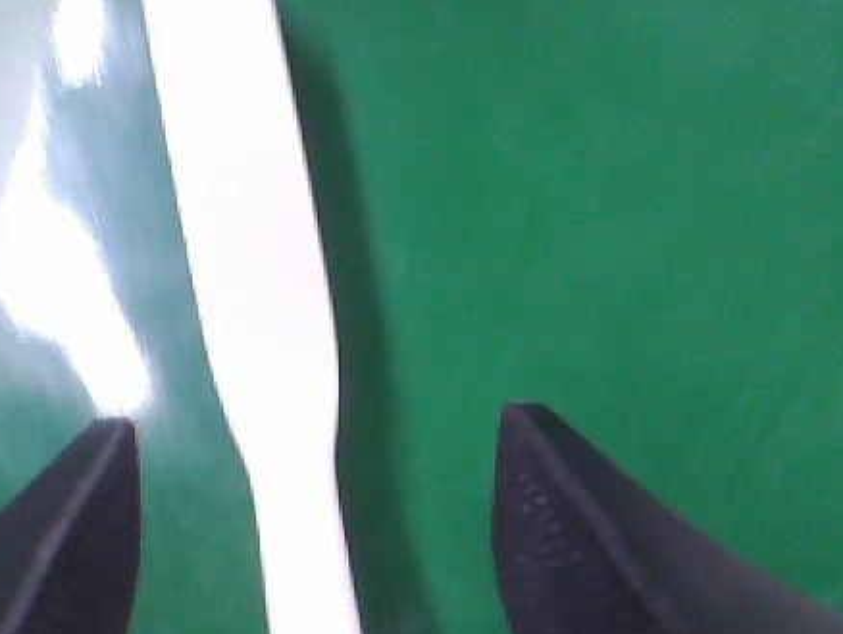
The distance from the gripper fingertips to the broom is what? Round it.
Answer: 6 inches
